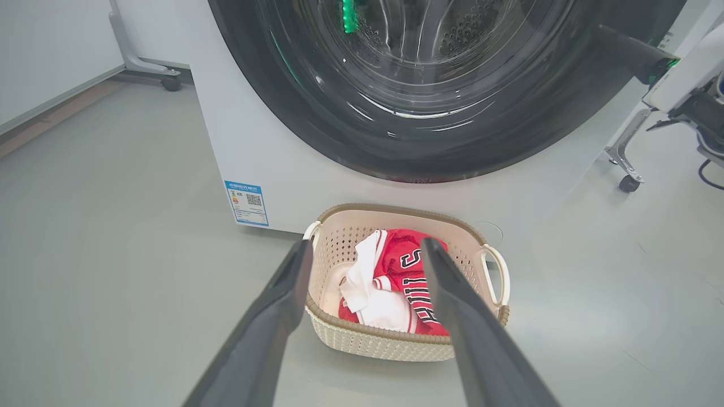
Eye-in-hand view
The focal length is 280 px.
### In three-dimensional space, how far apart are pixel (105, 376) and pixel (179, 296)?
Approx. 0.130 metres

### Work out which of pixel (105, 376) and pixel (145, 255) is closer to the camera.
Pixel (105, 376)

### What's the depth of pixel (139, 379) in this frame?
Approx. 0.344 metres

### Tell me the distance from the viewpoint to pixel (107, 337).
Approx. 0.361 metres

